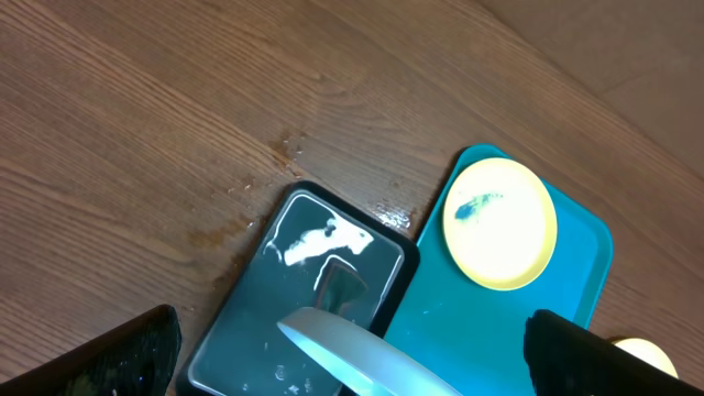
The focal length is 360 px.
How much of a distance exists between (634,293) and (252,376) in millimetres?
605

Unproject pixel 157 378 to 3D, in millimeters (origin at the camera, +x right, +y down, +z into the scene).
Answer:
(-47, 44, 86)

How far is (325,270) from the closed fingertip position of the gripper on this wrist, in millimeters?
357

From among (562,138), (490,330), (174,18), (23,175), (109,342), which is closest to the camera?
(109,342)

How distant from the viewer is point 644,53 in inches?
19.77

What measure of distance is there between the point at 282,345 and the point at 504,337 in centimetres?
31.2

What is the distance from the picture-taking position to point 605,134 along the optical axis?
0.600 m

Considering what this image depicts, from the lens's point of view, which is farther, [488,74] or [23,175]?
[488,74]

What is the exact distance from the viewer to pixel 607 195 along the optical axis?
0.588 meters

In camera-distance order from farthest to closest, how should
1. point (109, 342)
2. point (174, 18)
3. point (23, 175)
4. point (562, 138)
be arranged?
1. point (562, 138)
2. point (174, 18)
3. point (23, 175)
4. point (109, 342)

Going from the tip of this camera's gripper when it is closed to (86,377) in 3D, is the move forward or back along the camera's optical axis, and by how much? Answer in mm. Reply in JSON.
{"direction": "back", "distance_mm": 32}

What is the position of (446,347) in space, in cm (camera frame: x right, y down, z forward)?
(12.5, 20.0, 48.1)

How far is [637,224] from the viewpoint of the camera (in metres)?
0.598

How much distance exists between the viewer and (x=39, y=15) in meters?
0.397

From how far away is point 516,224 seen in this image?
525mm

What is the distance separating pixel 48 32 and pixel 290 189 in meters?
0.321

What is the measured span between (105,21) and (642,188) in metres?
0.836

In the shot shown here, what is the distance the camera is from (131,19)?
422 mm

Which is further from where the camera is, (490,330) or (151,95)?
(490,330)

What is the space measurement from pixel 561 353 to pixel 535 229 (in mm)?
504

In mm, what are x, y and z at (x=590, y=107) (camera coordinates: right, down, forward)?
(399, -155, 597)

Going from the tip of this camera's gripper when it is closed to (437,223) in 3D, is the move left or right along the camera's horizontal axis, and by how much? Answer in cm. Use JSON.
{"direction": "right", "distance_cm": 11.7}

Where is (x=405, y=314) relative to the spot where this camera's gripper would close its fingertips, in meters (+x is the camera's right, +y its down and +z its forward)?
(0.069, 0.117, 0.375)

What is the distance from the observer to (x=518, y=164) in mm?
516

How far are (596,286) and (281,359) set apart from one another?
479 millimetres

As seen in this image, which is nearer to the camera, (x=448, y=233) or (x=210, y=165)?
(x=210, y=165)

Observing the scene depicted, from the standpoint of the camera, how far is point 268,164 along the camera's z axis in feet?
1.468
